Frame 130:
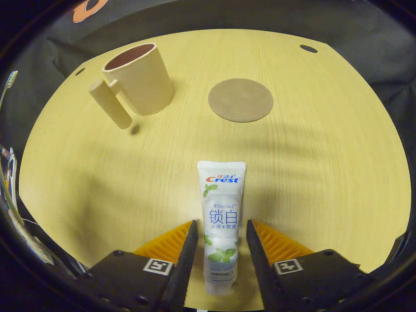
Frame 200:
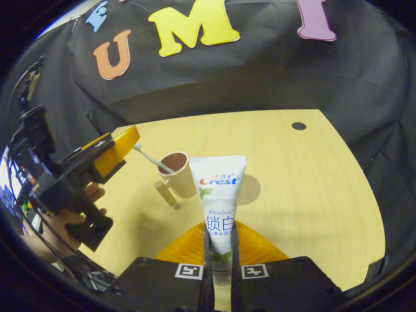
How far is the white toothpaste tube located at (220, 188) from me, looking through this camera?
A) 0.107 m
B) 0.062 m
A) 0.107 m
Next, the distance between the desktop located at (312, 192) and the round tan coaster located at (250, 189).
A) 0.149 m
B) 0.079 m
A) 0.149 m
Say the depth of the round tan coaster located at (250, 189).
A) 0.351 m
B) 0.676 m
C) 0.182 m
A) 0.351 m
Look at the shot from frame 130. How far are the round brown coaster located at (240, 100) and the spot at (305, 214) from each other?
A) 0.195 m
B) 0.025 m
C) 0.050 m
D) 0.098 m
A) 0.195 m
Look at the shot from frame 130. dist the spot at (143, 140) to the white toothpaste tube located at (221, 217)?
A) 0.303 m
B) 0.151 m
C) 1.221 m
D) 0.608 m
B) 0.151 m
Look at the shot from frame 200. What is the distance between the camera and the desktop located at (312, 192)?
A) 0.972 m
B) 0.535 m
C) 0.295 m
C) 0.295 m
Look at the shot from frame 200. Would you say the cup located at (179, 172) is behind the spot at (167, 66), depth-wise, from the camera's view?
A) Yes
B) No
B) No
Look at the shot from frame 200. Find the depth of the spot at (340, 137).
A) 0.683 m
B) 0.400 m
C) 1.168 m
B) 0.400 m
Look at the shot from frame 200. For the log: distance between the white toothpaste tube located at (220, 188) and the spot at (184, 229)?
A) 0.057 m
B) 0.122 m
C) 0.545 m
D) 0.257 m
D) 0.257 m
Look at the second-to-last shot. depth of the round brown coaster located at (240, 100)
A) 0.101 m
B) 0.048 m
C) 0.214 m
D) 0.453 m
C) 0.214 m
